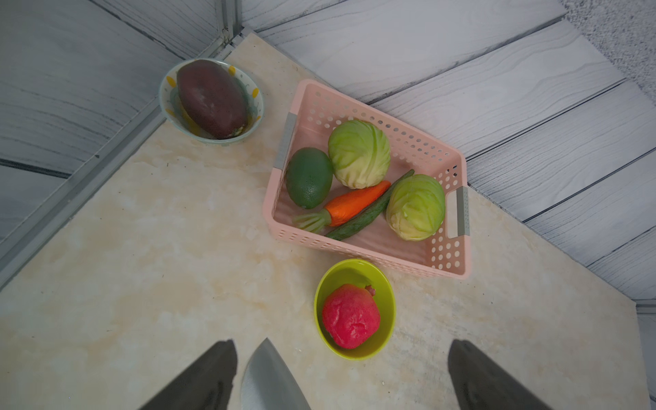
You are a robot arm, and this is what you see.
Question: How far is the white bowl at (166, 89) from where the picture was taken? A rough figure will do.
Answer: Close to 11 in.

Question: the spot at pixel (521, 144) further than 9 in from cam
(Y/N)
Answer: Y

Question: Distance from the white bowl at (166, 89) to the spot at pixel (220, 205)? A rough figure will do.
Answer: About 6 in.

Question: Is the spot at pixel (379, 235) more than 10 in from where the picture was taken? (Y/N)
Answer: Y

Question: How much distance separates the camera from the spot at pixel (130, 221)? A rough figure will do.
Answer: Roughly 11 in.

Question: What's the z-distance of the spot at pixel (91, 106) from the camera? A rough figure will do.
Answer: Depth: 11 in.

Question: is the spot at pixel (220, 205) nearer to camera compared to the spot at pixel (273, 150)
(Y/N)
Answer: Y

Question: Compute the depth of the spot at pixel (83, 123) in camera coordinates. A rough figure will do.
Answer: 11 in, roughly.

